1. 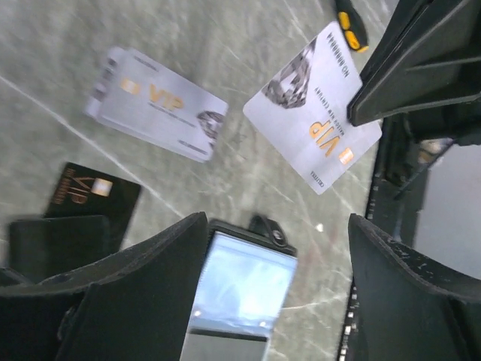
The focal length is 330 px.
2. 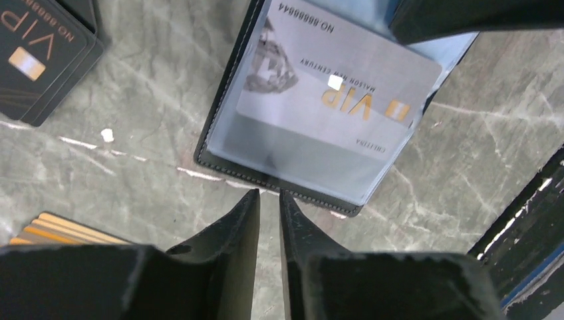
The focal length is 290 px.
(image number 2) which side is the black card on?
left
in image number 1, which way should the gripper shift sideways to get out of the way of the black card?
right
